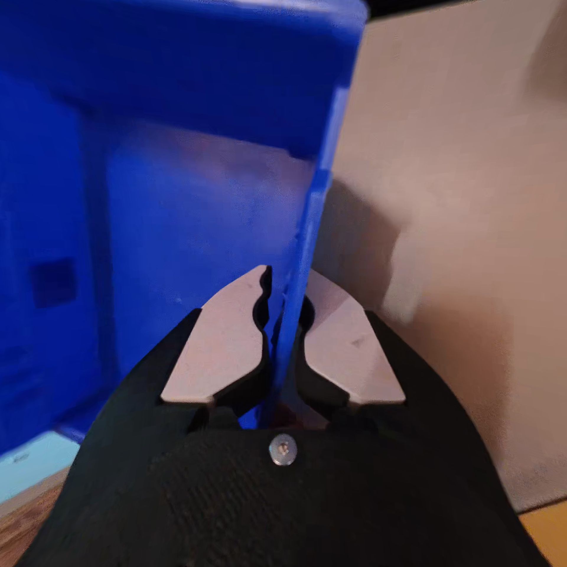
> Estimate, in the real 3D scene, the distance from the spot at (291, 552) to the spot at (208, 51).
approx. 5.3 inches
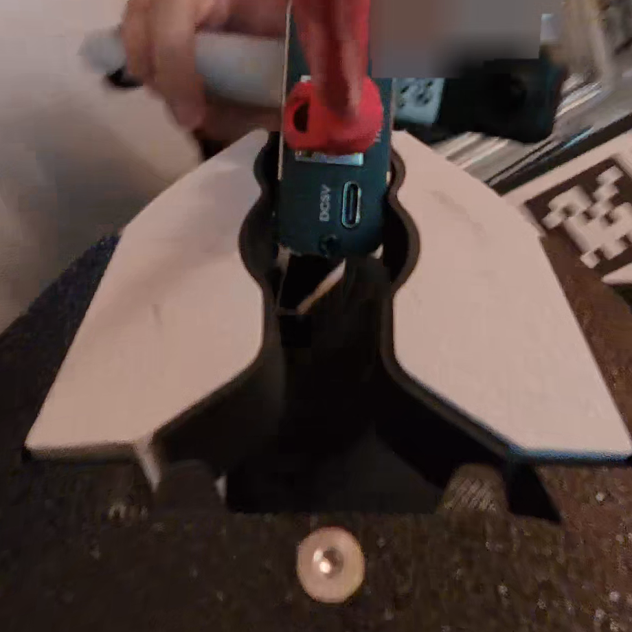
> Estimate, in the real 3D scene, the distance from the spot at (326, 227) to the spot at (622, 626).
approx. 2.9 inches
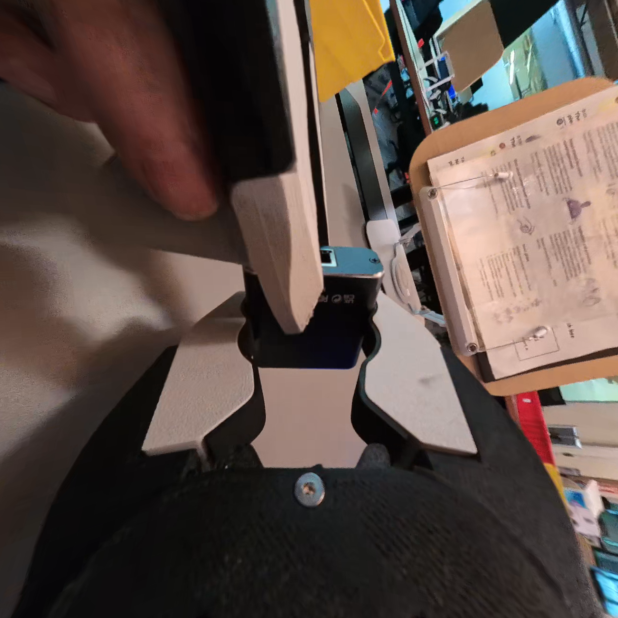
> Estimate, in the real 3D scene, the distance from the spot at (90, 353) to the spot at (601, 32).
approx. 343.0 inches
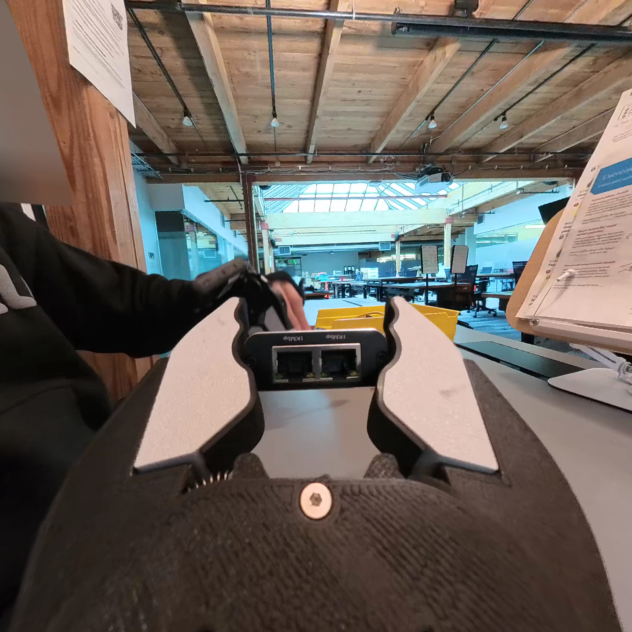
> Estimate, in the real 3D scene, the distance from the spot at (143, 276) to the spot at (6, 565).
approx. 15.9 inches
